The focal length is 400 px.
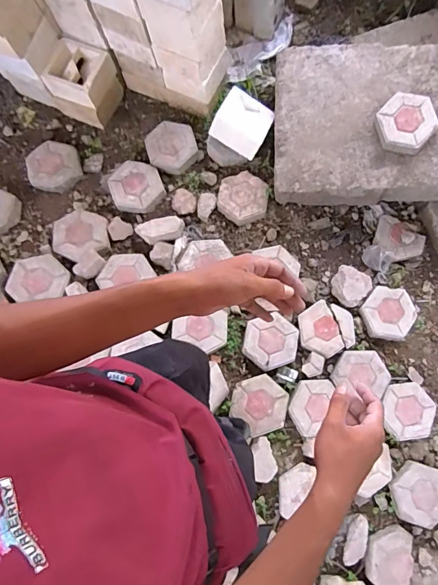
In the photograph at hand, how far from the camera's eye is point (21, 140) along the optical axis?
1.832 metres

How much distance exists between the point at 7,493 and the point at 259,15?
6.797 ft

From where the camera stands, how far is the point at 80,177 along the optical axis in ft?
5.635

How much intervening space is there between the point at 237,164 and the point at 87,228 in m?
0.653

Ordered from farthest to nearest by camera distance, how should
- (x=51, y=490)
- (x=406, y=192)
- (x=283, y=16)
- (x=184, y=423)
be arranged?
(x=283, y=16), (x=406, y=192), (x=184, y=423), (x=51, y=490)

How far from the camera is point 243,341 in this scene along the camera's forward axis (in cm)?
148.8

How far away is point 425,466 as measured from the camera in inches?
52.54

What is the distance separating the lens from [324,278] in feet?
5.169

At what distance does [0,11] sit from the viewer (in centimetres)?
138.2

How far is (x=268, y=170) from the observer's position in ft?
5.477

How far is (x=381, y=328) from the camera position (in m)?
1.414

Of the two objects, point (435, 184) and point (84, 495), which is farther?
point (435, 184)

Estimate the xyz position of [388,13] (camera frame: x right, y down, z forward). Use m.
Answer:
(0.814, -1.321, 1.833)

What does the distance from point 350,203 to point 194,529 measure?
1.417 m

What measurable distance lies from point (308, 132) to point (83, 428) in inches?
58.23

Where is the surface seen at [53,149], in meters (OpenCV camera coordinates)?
(-0.658, -0.577, 1.729)

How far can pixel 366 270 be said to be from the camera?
157.0 cm

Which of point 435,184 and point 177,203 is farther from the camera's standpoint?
point 177,203

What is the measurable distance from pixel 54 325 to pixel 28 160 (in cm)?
154.9

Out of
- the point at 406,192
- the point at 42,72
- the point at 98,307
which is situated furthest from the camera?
the point at 42,72

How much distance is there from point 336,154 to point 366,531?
1354 mm

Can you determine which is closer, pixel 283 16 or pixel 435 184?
pixel 435 184

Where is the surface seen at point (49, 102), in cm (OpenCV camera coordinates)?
(-68.6, -78.2, 177.4)
